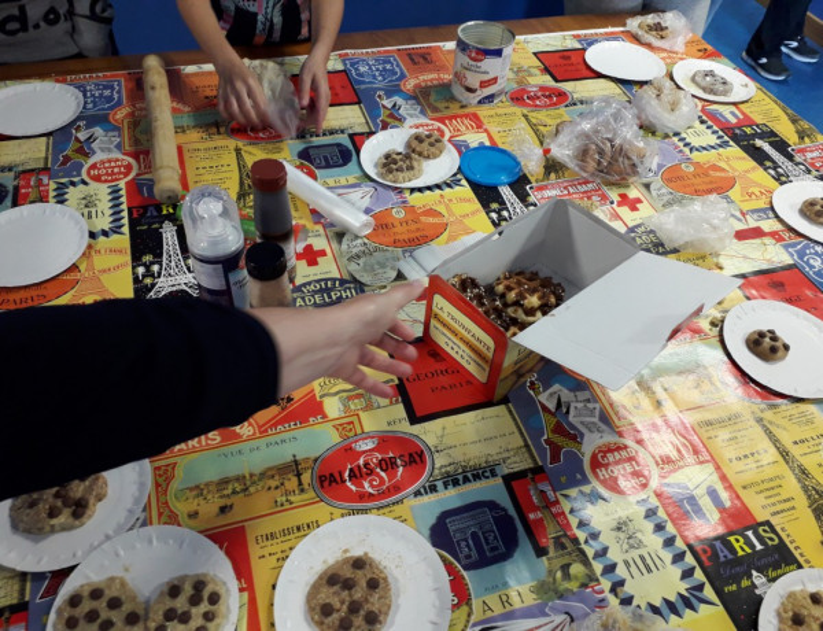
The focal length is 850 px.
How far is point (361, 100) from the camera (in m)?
1.60
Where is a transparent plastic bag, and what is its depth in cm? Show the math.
Location: (605, 143)
Edges: (554, 133), (656, 154)
Span in the image = sqrt((656 - 554)^2 + (154 - 133)^2) = 104 px
Actual span ≈ 18.1 cm
Depth = focal length * actual span / span in the image = 850 * 18.1 / 104 = 147.9 cm
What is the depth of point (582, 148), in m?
1.48
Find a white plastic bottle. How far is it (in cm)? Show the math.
Location: (216, 246)
Edges: (203, 185), (229, 303)
Span in the image = sqrt((229 - 203)^2 + (303 - 185)^2) = 121 px
Actual span ≈ 15.4 cm
Depth = focal length * actual span / span in the image = 850 * 15.4 / 121 = 108.2 cm
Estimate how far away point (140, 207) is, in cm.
133.7
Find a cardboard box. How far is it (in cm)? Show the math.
Location: (591, 309)
Edges: (427, 312), (740, 281)
Span in the image = sqrt((740 - 427)^2 + (312 - 281)^2) = 315 px
Actual span ≈ 40.5 cm
Depth = focal length * actual span / span in the image = 850 * 40.5 / 315 = 109.3 cm
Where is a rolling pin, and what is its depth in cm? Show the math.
Location: (161, 131)
Edges: (152, 55), (169, 203)
Span in the image = sqrt((169 - 152)^2 + (203 - 55)^2) = 149 px
Actual span ≈ 24.5 cm
Depth = focal length * actual span / span in the image = 850 * 24.5 / 149 = 139.8 cm
